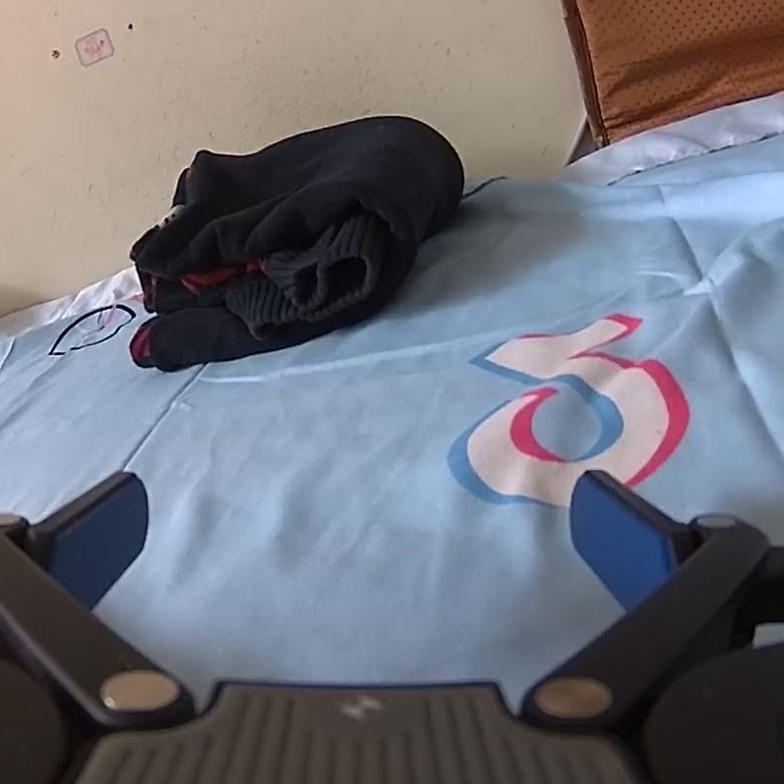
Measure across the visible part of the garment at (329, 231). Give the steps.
True span ≈ 18.3 cm
Edge pixels: (138, 271), (455, 206)
Span in the image = √((455 − 138)² + (271 − 206)²) = 324 px
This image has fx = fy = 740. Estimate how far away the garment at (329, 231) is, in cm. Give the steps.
Depth = focal length × true span ÷ span in the image = 740 × 18.3 ÷ 324 = 41.8 cm
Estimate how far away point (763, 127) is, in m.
0.408
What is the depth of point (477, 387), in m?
0.267
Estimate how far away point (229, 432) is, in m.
0.307
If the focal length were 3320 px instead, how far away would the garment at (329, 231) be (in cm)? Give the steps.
Depth = focal length × true span ÷ span in the image = 3320 × 18.3 ÷ 324 = 187.5 cm
